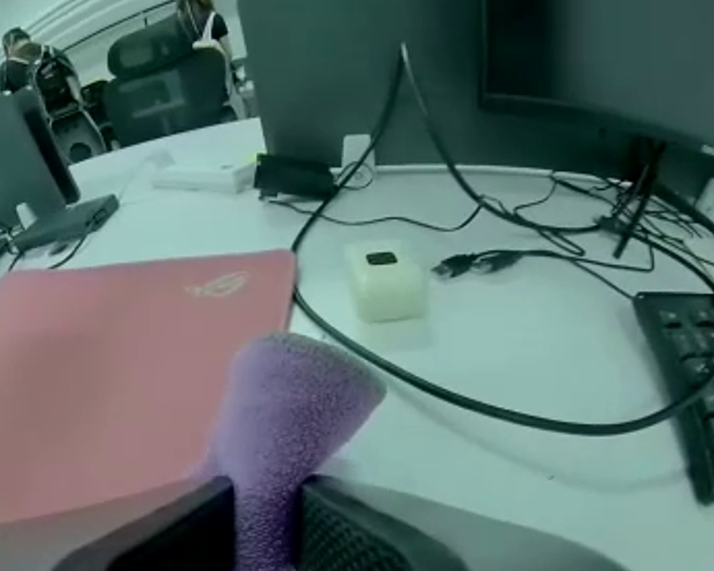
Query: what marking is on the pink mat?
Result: a pale eye-like logo near one corner
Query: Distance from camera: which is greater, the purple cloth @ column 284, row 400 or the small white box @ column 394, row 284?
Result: the small white box
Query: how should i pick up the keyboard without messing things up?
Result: move the black cable lying over it out of the way first, then lift it gently by its sides.
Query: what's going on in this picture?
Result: a gripper is holding a fuzzy purple cloth over a white desk with a pink mat, a pale little block, a keyboard and a bunch of black cables, with people in the background.
